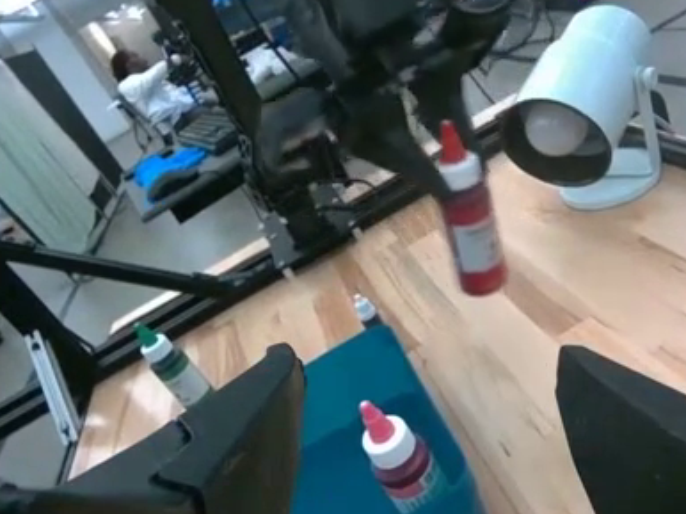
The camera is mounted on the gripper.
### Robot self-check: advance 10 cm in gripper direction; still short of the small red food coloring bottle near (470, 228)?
Yes.

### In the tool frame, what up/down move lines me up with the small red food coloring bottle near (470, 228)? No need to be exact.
Down: 5 cm.

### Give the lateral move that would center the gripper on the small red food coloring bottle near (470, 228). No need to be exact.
Right: 5 cm.

